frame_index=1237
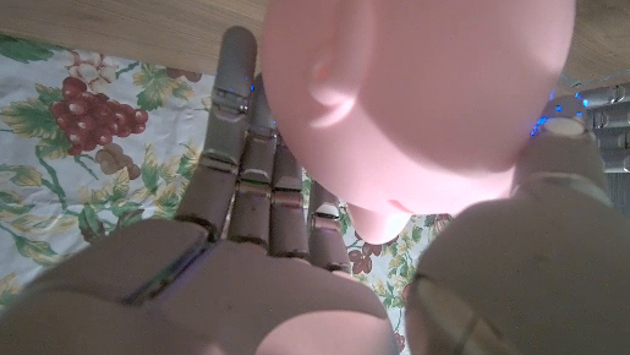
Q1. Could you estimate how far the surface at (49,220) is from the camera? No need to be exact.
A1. 0.34 m

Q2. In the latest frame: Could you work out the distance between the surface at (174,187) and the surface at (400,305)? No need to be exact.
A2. 0.47 m

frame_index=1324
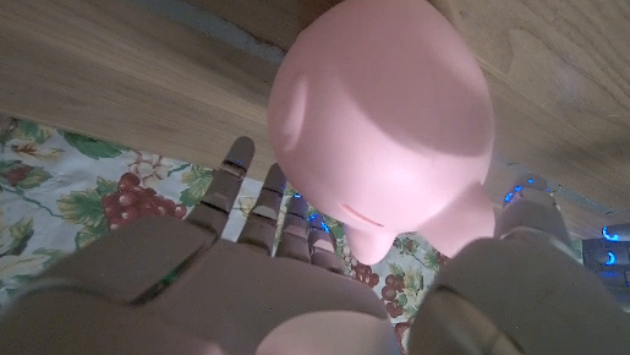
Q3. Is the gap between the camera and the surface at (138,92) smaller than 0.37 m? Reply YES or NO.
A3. YES

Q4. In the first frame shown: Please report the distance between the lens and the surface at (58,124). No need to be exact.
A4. 0.35 m

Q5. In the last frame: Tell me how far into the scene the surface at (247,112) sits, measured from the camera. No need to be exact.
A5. 0.28 m

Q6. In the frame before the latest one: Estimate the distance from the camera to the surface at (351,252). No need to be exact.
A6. 0.51 m

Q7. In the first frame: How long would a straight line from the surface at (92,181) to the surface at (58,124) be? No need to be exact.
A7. 0.07 m

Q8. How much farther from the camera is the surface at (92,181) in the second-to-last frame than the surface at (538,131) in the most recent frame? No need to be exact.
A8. 0.11 m

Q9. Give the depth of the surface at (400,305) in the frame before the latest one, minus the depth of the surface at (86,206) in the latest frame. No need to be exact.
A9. 0.20 m

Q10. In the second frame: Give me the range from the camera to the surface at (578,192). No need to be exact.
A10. 0.36 m

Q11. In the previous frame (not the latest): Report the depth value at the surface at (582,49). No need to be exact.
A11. 0.33 m

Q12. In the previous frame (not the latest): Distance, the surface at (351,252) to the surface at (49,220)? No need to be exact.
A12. 0.42 m

